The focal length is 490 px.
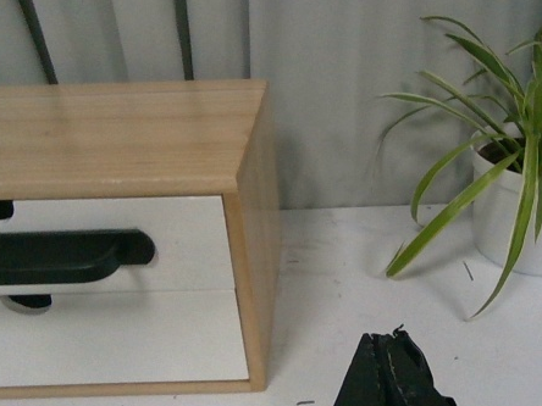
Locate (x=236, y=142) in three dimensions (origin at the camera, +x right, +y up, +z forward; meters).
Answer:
(-0.025, 0.045, 0.374)

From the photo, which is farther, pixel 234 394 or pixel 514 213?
pixel 514 213

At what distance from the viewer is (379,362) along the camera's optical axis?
0.276 feet

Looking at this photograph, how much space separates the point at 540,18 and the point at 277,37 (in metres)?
0.300

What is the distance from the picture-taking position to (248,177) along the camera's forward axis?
0.361 metres

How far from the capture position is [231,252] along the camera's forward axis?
34.2 cm

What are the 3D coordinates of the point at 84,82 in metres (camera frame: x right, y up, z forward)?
(-0.213, 0.138, 0.591)

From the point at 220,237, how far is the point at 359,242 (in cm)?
31.0

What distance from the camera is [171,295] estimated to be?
0.364 metres

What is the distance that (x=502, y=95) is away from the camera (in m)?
0.571

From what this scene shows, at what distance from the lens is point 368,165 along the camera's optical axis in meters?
0.641

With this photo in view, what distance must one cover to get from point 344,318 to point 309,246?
13.8 cm

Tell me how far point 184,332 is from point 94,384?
106mm

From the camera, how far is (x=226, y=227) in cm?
33.3

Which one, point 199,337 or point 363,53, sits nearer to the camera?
point 199,337

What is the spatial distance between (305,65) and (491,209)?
269mm

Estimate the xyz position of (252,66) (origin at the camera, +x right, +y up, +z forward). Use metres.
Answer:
(-0.021, 0.158, 0.580)

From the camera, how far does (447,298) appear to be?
1.637 ft

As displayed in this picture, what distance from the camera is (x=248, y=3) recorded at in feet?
1.802

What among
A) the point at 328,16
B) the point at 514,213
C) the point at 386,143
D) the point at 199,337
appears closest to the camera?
the point at 199,337

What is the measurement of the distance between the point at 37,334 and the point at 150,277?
111 millimetres

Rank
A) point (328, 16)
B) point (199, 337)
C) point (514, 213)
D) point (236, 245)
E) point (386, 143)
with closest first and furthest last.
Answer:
1. point (236, 245)
2. point (199, 337)
3. point (514, 213)
4. point (328, 16)
5. point (386, 143)

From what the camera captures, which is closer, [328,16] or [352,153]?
[328,16]
